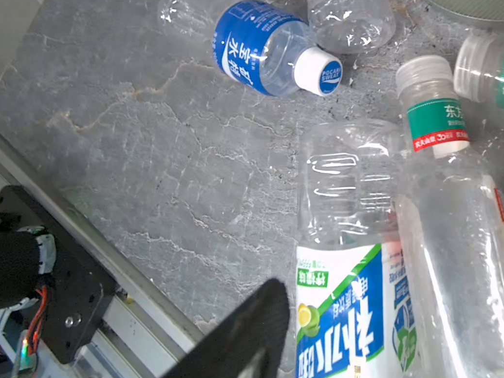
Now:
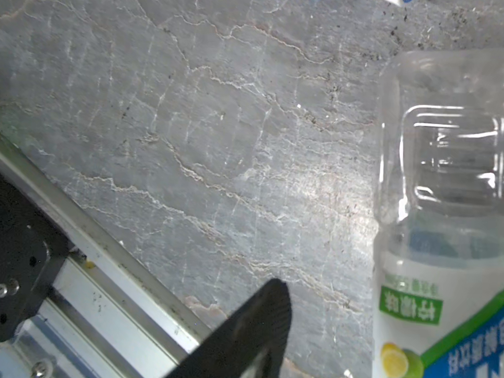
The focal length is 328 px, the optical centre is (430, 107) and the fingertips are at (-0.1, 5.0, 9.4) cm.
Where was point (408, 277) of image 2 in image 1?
[310, 260]
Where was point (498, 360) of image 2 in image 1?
[360, 305]
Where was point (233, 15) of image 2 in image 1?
[230, 110]
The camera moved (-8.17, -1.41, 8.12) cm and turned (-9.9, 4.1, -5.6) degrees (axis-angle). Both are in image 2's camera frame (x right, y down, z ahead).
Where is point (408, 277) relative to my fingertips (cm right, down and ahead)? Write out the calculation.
Match in image 1: (310, 260)
Lens distortion: small
Without the rotation = (310, 260) rotated by (9.9, -4.1, 5.6) degrees = (279, 186)
Shift in x = 279 - 408 = -129 px
Pixels from centre = 279 - 430 = -151 px
Depth = (focal length * move right - pixels from centre * move ahead) / shift = (328 * (-8.17) - (-151) * 8.12) / (-129) = (-2679.76 - (-1226.12)) / (-129) = -1453.64 / (-129) = 11.3 cm
Right of the camera: about -0.8 cm
Down from the camera: about 5.4 cm
From the fingertips = (right, down, depth) - fingertips = (-0.8, 5.4, 11.3) - (-0.1, 5.0, 9.4) = (-0.7, 0.4, 1.9) cm
Is that point where the fingertips would close? maybe
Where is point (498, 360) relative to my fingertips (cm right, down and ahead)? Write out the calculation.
Match in image 1: (360, 305)
Lens distortion: small
Without the rotation = (360, 305) rotated by (9.9, -4.1, 5.6) degrees = (326, 229)
Shift in x = 326 - 498 = -172 px
Pixels from centre = 326 - 430 = -104 px
Depth = (focal length * move right - pixels from centre * move ahead) / shift = (328 * (-8.17) - (-104) * 8.12) / (-172) = (-2679.76 - (-844.48)) / (-172) = -1835.28 / (-172) = 10.7 cm
Right of the camera: about 2.2 cm
Down from the camera: about 7.7 cm
From the fingertips = (right, down, depth) - fingertips = (2.2, 7.7, 10.7) - (-0.1, 5.0, 9.4) = (2.3, 2.7, 1.3) cm
Is that point where the fingertips would close? no
